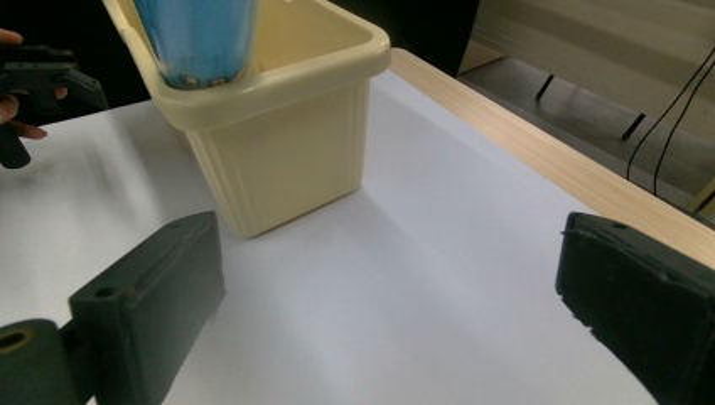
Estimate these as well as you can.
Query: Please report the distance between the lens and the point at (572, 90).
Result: I'd estimate 180.5 centimeters.
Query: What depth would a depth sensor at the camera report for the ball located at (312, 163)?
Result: I can't answer that: there isn't a ball in the photo.
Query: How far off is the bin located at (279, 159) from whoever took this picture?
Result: I'd say 28.0 centimeters.
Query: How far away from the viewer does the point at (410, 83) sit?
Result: Depth: 57.3 centimeters.
